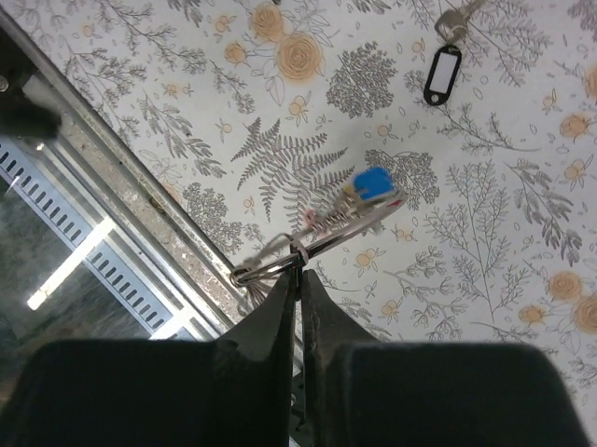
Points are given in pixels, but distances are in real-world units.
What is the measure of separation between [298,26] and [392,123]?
11.7cm

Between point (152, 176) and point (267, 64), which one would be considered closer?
point (267, 64)

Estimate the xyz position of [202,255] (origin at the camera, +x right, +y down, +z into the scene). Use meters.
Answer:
(-0.103, 0.029, 0.380)

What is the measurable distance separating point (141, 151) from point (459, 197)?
0.31 meters

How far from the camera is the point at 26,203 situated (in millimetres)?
395

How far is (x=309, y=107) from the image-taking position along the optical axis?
328 millimetres

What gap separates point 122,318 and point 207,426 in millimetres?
440

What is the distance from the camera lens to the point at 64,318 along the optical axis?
0.43 m

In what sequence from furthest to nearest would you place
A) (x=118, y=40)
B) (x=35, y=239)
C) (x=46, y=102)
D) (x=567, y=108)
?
(x=35, y=239), (x=46, y=102), (x=118, y=40), (x=567, y=108)

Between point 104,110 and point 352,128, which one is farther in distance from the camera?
point 104,110

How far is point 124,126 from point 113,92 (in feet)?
0.11

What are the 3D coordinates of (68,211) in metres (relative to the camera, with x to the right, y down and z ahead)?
(-0.252, -0.017, 0.390)

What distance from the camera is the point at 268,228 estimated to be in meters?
0.36

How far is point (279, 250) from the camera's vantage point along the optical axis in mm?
365

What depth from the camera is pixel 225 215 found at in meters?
0.36

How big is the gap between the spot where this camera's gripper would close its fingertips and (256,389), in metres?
0.10

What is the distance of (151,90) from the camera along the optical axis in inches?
13.58

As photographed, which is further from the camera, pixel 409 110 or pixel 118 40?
pixel 118 40

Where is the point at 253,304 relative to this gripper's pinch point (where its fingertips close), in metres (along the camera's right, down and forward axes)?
(-0.050, 0.063, 0.234)

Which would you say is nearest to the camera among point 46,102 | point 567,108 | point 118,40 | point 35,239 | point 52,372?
point 52,372

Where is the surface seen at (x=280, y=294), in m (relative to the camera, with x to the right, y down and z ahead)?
(-0.006, 0.020, 0.109)

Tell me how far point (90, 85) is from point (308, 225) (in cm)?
25.3

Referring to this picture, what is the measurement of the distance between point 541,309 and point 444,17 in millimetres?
277

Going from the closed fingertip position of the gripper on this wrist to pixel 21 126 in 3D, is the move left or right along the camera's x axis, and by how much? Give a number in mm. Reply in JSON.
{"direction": "left", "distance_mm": 53}

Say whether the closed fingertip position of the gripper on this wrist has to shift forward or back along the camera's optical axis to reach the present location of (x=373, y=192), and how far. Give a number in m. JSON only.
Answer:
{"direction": "forward", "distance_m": 0.185}

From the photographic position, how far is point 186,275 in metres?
0.39

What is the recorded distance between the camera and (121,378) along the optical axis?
0.105ft
